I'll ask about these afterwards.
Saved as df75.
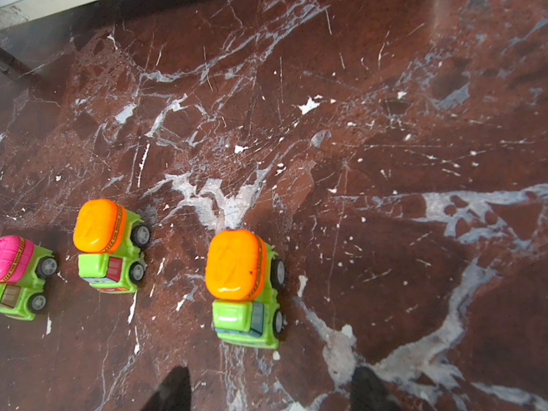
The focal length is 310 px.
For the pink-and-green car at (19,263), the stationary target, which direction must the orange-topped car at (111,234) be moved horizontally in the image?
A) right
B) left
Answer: B
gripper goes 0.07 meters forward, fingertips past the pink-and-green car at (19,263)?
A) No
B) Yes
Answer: A
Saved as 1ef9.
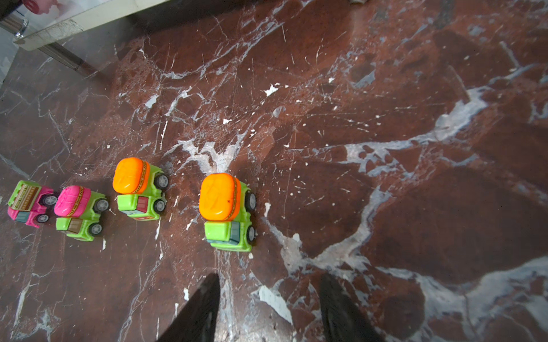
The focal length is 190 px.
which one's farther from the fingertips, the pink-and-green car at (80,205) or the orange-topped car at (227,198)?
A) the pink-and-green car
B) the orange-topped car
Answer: A
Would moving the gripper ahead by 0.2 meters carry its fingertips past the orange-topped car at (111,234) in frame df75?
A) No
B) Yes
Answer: B
